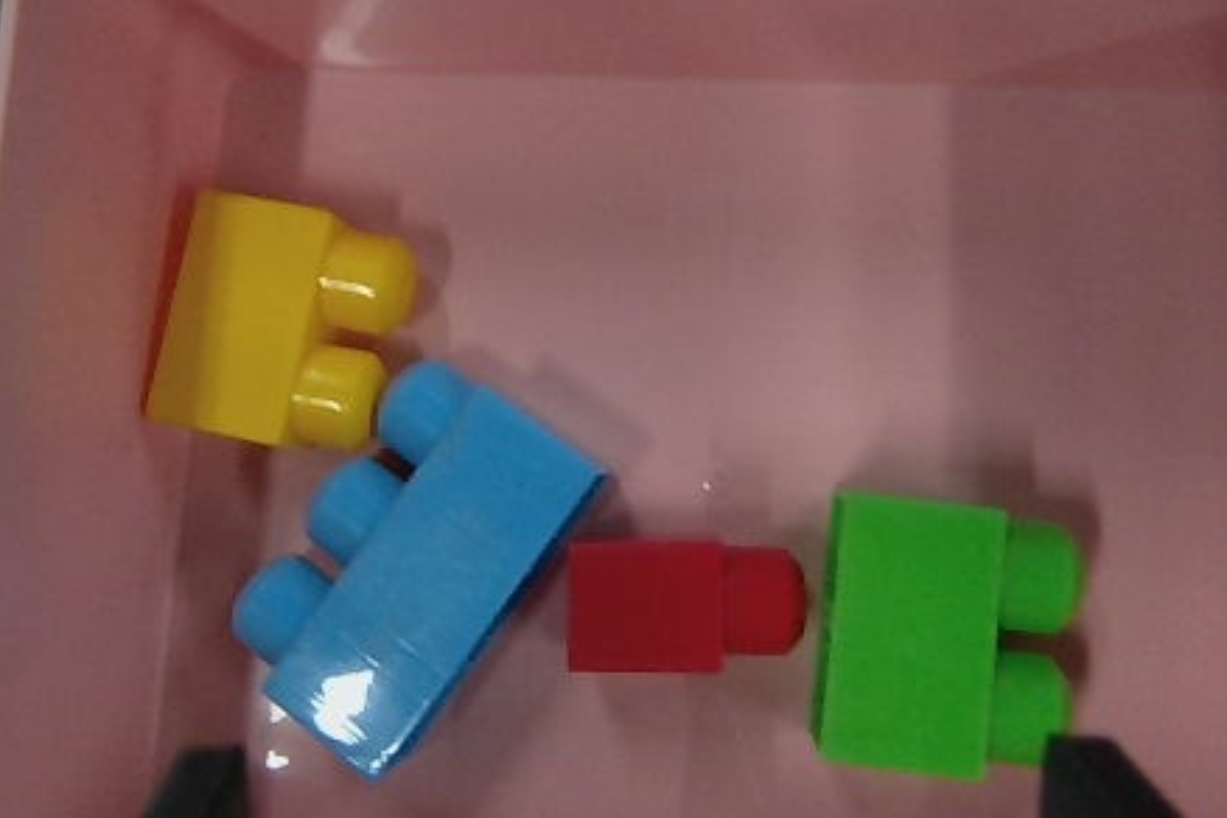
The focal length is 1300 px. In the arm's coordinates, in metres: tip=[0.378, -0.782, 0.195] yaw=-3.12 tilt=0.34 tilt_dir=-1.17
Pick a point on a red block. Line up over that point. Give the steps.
Red block: at (651, 603)
Spot straight below the gripper: (681, 669)
Offset right in the image ≈ -0.007 m
Offset up in the image ≈ 0.016 m
Image right, in the arm's axes = (cos(yaw), sin(yaw)) = (cos(-3.12), sin(-3.12)) = (-1.000, -0.022)
Image up, in the arm's axes = (-sin(yaw), cos(yaw)) = (0.022, -1.000)
Move = offset right × image right + offset up × image up = -0.007 × (-1.000, -0.022) + 0.016 × (0.022, -1.000) = (0.007, -0.016) m
New position = tip + move = (0.378, -0.782) + (0.007, -0.016) = (0.385, -0.798) m
Length of the move = √(0.007² + (-0.016)²) = 0.017 m
Already lined up (within 0.02 m)? 0.017 < 0.02, so yes
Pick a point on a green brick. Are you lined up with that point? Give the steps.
Green brick: at (923, 589)
Spot straight below the gripper: (681, 669)
Offset right in the image ≈ 0.058 m
Offset up in the image ≈ 0.018 m
Image right, in the arm's axes = (cos(yaw), sin(yaw)) = (cos(-3.12), sin(-3.12)) = (-1.000, -0.022)
Image up, in the arm's axes = (-sin(yaw), cos(yaw)) = (0.022, -1.000)
Move = offset right × image right + offset up × image up = 0.058 × (-1.000, -0.022) + 0.018 × (0.022, -1.000) = (-0.058, -0.019) m
New position = tip + move = (0.378, -0.782) + (-0.058, -0.019) = (0.320, -0.801) m
Length of the move = √((-0.058)² + (-0.019)²) = 0.061 m
Lined up (within 0.02 m)? 0.061 ≥ 0.02, so no
